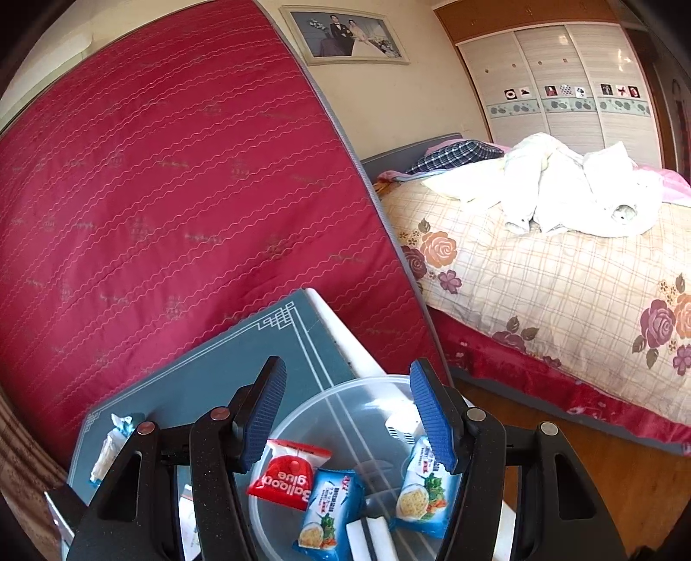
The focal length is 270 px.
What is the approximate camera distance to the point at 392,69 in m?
1.578

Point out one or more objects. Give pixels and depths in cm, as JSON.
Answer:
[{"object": "bed", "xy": [562, 268], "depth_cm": 55.5}, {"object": "bowl", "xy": [302, 414], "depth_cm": 26.1}, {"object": "red packet", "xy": [287, 475], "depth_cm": 20.0}]

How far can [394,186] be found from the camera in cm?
109.4

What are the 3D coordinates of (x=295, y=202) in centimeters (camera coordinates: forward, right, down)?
(65.1, -13.2, -23.3)

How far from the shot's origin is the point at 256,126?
1.958 ft

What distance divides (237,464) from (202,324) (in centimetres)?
63.3

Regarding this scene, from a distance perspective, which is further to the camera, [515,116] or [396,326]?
[515,116]

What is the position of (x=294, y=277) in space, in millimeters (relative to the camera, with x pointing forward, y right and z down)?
(669, -131, -40)

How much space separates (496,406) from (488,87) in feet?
10.984

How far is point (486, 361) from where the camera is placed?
780mm

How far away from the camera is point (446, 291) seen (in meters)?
0.823

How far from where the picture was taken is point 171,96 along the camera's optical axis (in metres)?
0.472

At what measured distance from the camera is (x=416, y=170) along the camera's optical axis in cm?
107.9

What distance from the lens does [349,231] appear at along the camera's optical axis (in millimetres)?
704

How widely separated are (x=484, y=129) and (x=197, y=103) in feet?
10.335

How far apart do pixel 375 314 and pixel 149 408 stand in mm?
620

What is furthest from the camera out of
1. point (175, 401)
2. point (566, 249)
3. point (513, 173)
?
point (513, 173)

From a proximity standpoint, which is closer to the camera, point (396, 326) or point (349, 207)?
point (349, 207)
